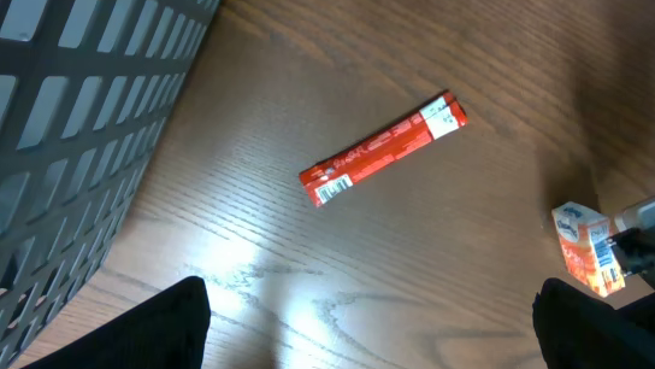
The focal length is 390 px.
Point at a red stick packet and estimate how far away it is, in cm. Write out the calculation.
Position in the image: (440, 117)
Edge pixels: (306, 191), (459, 106)
Span in the image = √((459 - 306)² + (191 - 106)²) = 175 px
True span ≈ 15.7 cm
Distance from the camera = focal length · true span / span in the image = 390 · 15.7 / 175 = 35.0 cm
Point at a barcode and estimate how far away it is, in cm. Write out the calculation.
Position in the image: (340, 183)
Edge pixels: (318, 197), (348, 177)
Span in the image = √((348 - 318)² + (197 - 177)²) = 36 px
True span ≈ 3.3 cm
Distance from the camera = focal length · true span / span in the image = 390 · 3.3 / 36 = 35.8 cm
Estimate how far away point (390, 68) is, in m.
0.347
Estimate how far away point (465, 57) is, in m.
0.353
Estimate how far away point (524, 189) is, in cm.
38.3
